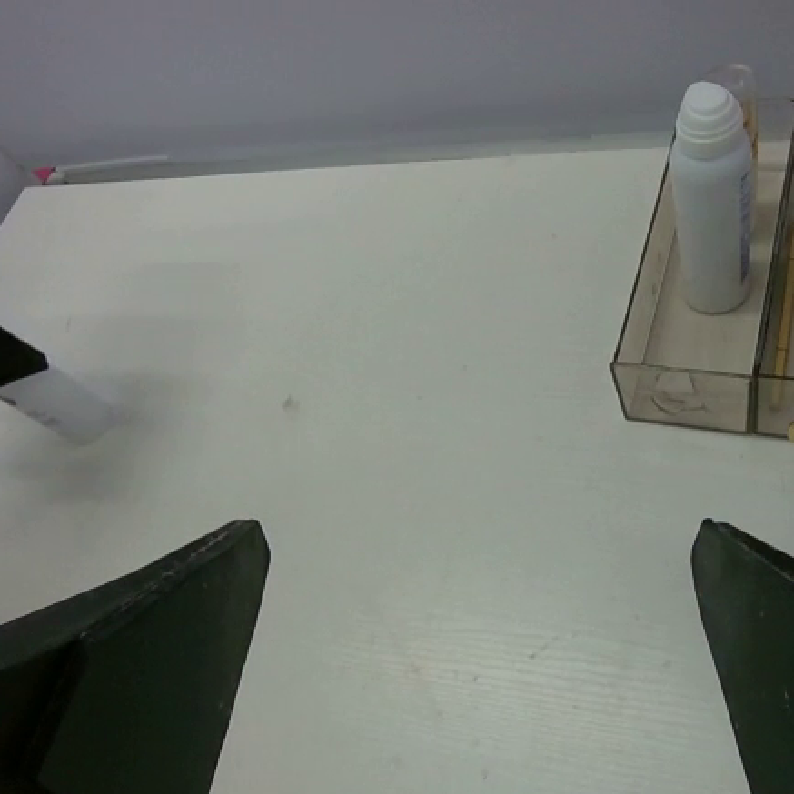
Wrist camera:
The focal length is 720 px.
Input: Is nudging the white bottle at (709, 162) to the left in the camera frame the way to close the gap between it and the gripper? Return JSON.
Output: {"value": "yes"}
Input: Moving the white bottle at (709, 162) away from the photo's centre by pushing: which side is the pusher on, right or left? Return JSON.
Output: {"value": "left"}
